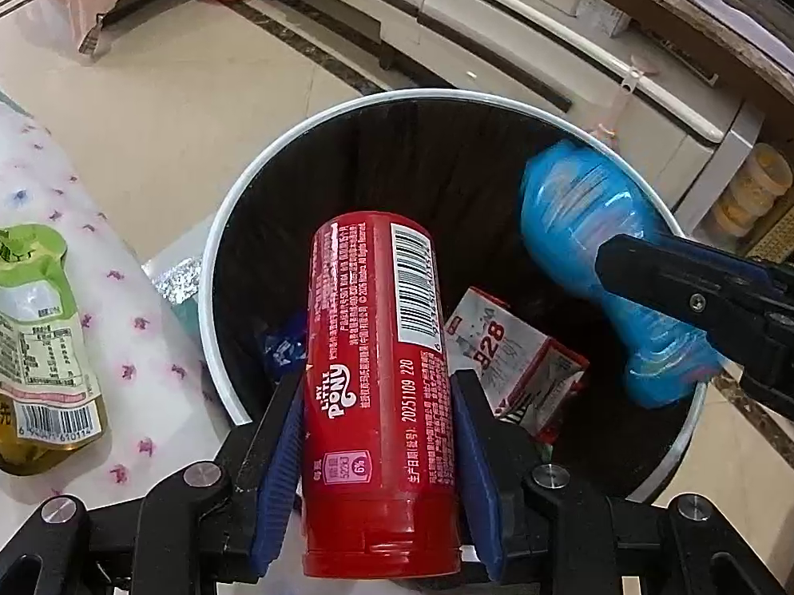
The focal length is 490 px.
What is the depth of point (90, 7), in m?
0.95
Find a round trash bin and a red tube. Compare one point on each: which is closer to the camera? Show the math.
Round trash bin: at (439, 158), depth ≈ 24.8 cm
Red tube: at (378, 396), depth ≈ 9.7 cm
Compare the depths: 9.7 < 24.8
Closer: red tube
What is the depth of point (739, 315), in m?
0.09
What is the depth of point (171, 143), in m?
0.89
